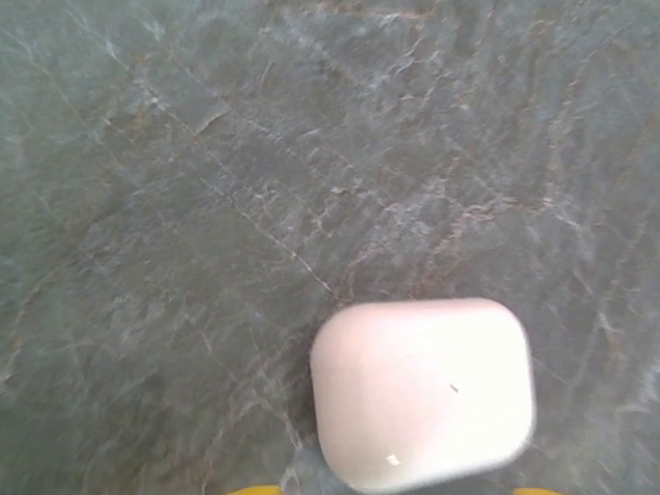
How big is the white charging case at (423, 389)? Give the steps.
True span ≈ 4.4 cm
Endpoints: (413, 301), (434, 483)
Apparent span = √((434 - 413)² + (483 - 301)²) = 183 px
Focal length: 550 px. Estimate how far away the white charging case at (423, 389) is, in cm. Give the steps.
Distance from the camera = focal length × true span / apparent span = 550 × 4.4 / 183 = 13.2 cm
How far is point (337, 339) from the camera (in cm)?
12.3
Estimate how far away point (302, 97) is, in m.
0.15
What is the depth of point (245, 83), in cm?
14.1
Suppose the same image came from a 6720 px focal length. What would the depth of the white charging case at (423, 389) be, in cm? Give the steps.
Distance from the camera = focal length × true span / apparent span = 6720 × 4.4 / 183 = 161.6 cm
